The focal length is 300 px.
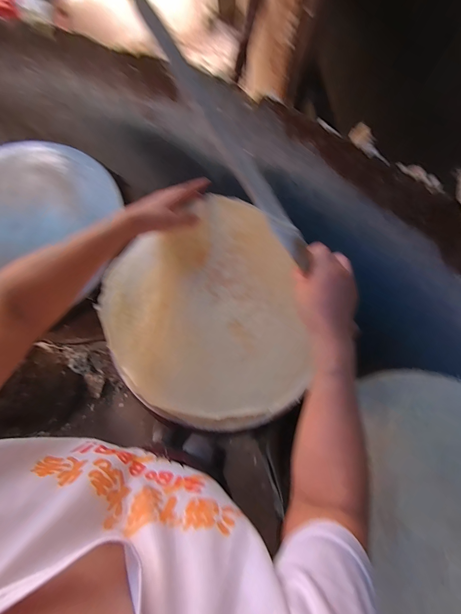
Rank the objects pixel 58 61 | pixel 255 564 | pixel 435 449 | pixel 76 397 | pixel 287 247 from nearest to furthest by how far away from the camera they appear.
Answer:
pixel 255 564 → pixel 287 247 → pixel 435 449 → pixel 58 61 → pixel 76 397

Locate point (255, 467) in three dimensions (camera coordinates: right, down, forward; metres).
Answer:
(0.101, 0.648, 1.194)

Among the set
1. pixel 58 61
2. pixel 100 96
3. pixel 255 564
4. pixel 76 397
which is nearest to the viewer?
pixel 255 564

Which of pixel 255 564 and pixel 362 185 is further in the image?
pixel 362 185

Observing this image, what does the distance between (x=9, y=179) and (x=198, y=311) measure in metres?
0.470

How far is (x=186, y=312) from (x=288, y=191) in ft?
1.125

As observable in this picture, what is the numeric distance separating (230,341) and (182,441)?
0.824 meters

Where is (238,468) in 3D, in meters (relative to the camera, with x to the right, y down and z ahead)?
(0.034, 0.663, 1.214)

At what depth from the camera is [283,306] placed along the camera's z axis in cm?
47.0

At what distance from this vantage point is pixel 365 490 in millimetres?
310

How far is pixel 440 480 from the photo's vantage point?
0.418 metres

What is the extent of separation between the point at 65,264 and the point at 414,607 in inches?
24.13

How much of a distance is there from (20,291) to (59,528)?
0.732 feet

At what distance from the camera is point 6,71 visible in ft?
2.087

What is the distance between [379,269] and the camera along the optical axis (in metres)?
0.600

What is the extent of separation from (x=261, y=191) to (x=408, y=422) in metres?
0.395

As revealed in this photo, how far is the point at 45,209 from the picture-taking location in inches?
22.13

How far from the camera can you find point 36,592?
0.166 meters

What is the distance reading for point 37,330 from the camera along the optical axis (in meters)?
0.334

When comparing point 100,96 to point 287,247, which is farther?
point 100,96

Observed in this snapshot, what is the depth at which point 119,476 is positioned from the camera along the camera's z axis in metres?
0.295

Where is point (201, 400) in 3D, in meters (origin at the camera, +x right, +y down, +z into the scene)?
(-0.046, 0.147, 0.468)

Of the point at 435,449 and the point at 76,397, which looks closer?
the point at 435,449
